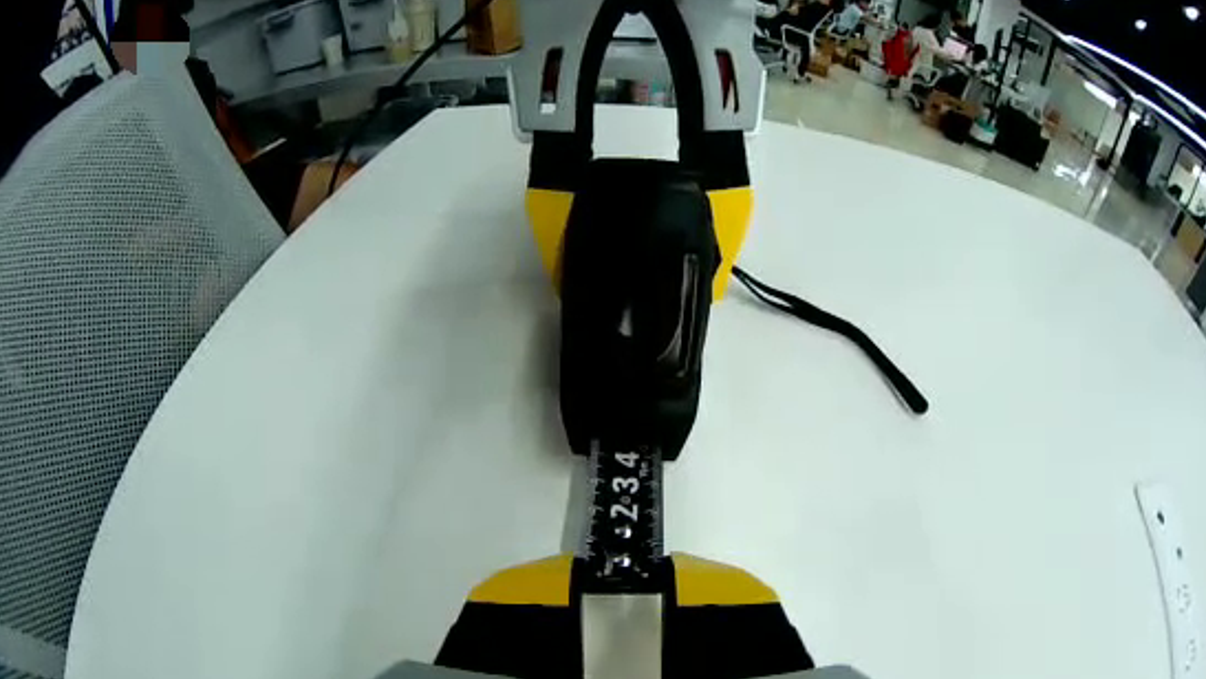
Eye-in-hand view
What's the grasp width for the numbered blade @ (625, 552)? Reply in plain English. The numbered blade @ (625, 552) is roughly 21 mm across.
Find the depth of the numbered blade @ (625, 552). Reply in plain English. The camera sees the numbered blade @ (625, 552) at a depth of 124 mm.
